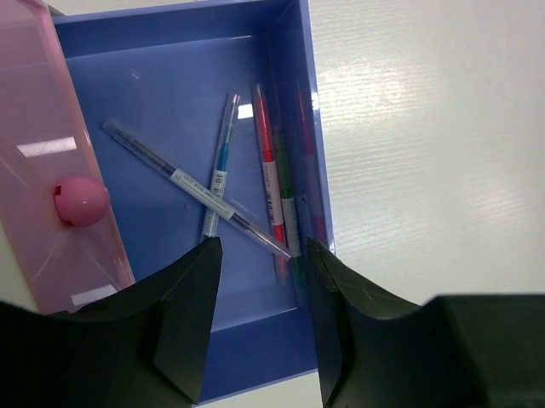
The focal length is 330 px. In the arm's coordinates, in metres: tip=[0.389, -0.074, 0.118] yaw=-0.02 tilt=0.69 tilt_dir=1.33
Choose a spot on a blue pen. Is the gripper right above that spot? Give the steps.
Blue pen: pixel (218, 182)
Spot straight below the gripper: (241, 202)
Offset right in the picture ≈ -0.016 m
Offset up in the picture ≈ 0.017 m
Picture right, in the arm's axes = (cos(yaw), sin(yaw)) = (cos(-0.02), sin(-0.02)) = (1.000, -0.020)
Picture up, in the arm's axes = (-sin(yaw), cos(yaw)) = (0.020, 1.000)
Move = offset right × picture right + offset up × picture up = -0.016 × (1.000, -0.020) + 0.017 × (0.020, 1.000) = (-0.016, 0.017) m
Goal = tip + move = (0.389, -0.074) + (-0.016, 0.017) = (0.373, -0.057) m
Length of the move = √((-0.016)² + 0.017²) = 0.023 m
Lined up (within 0.02 m)? 0.023 ≥ 0.02, so no
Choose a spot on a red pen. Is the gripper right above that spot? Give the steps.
Red pen: pixel (264, 129)
Spot straight below the gripper: (241, 202)
Offset right in the picture ≈ 0.017 m
Offset up in the picture ≈ 0.053 m
Picture right, in the arm's axes = (cos(yaw), sin(yaw)) = (cos(-0.02), sin(-0.02)) = (1.000, -0.020)
Picture up, in the arm's axes = (-sin(yaw), cos(yaw)) = (0.020, 1.000)
Move = offset right × picture right + offset up × picture up = 0.017 × (1.000, -0.020) + 0.053 × (0.020, 1.000) = (0.018, 0.053) m
Goal = tip + move = (0.389, -0.074) + (0.018, 0.053) = (0.407, -0.021) m
Length of the move = √(0.018² + 0.053²) = 0.056 m
Lined up (within 0.02 m)? 0.056 ≥ 0.02, so no
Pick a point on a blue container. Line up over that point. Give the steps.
Blue container: pixel (157, 68)
Spot straight below the gripper: (241, 202)
Offset right in the picture ≈ -0.052 m
Offset up in the picture ≈ 0.093 m
Picture right, in the arm's axes = (cos(yaw), sin(yaw)) = (cos(-0.02), sin(-0.02)) = (1.000, -0.020)
Picture up, in the arm's axes = (-sin(yaw), cos(yaw)) = (0.020, 1.000)
Move = offset right × picture right + offset up × picture up = -0.052 × (1.000, -0.020) + 0.093 × (0.020, 1.000) = (-0.050, 0.094) m
Goal = tip + move = (0.389, -0.074) + (-0.050, 0.094) = (0.339, 0.020) m
Length of the move = √((-0.050)² + 0.094²) = 0.106 m
Lined up to begin with (within 0.02 m)? 0.106 ≥ 0.02, so no
